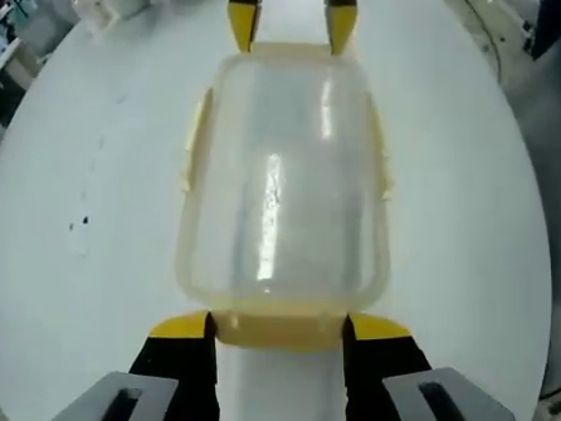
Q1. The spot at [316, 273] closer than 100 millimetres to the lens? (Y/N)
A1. N

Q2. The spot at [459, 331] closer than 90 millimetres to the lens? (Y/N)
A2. N

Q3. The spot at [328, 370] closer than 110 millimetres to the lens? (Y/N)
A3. N

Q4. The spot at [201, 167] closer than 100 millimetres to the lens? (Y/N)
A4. N

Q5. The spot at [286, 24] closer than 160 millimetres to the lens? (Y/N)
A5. N

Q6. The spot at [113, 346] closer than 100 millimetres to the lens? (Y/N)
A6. N

